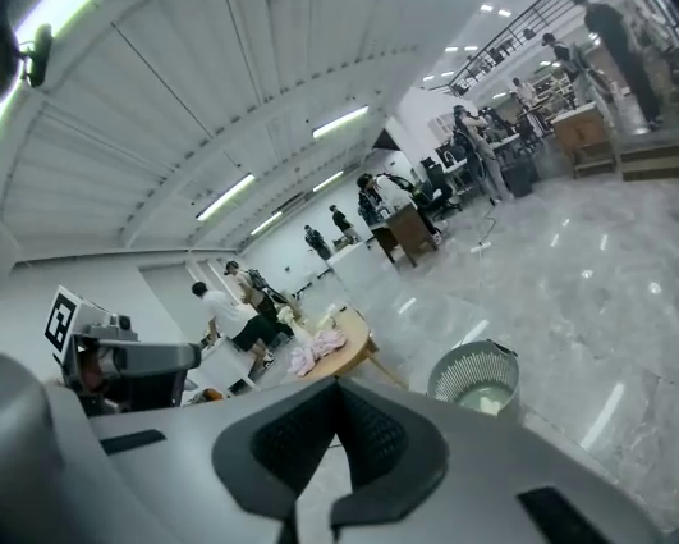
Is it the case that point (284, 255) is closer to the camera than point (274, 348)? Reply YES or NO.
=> NO
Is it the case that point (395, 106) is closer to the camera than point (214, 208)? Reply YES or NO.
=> NO
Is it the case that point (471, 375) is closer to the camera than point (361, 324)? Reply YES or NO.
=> YES
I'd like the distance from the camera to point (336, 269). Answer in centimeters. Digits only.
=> 365
